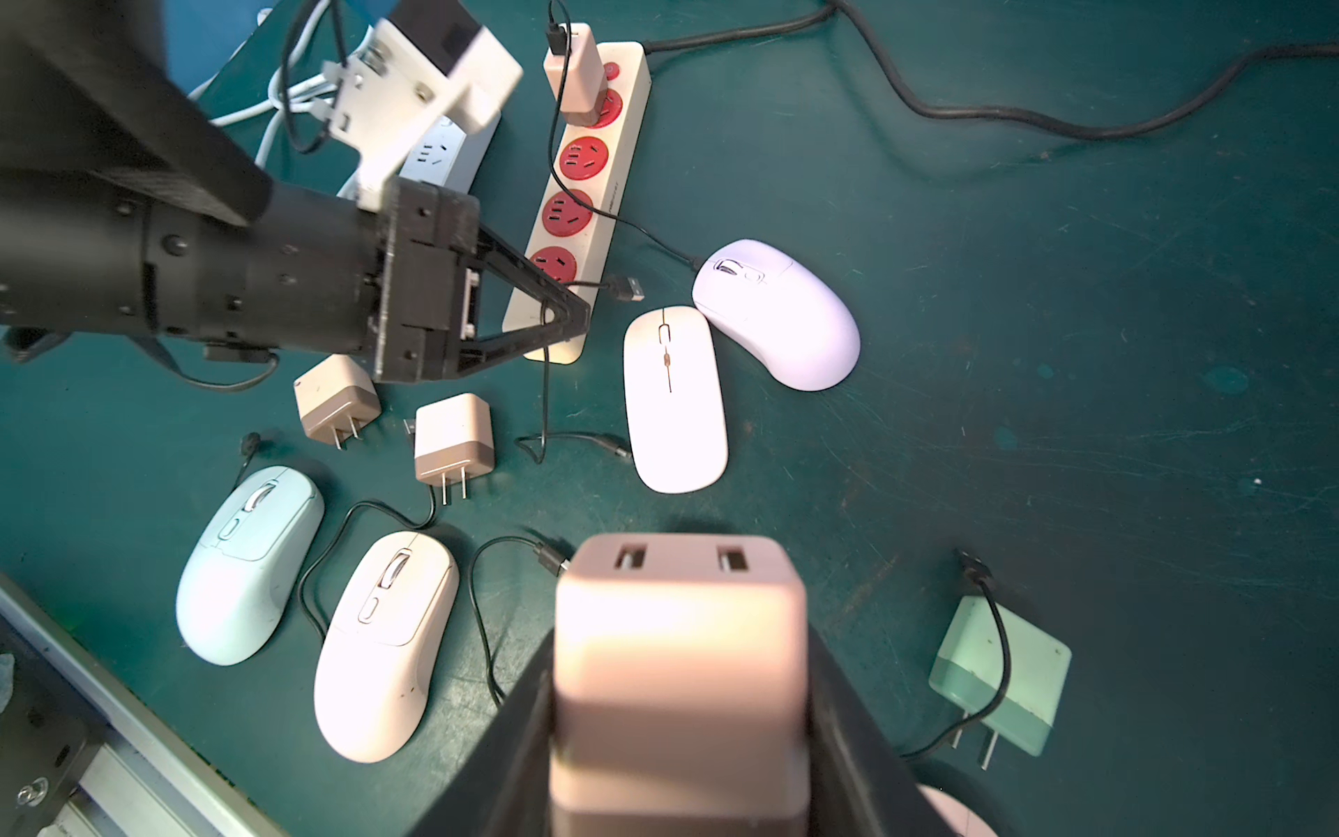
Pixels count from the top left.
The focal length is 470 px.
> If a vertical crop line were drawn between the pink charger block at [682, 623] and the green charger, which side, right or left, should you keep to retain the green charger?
right
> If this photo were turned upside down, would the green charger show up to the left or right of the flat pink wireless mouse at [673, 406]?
left
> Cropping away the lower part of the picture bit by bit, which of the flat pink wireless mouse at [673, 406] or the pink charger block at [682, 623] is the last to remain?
the flat pink wireless mouse
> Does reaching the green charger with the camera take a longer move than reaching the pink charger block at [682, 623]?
yes
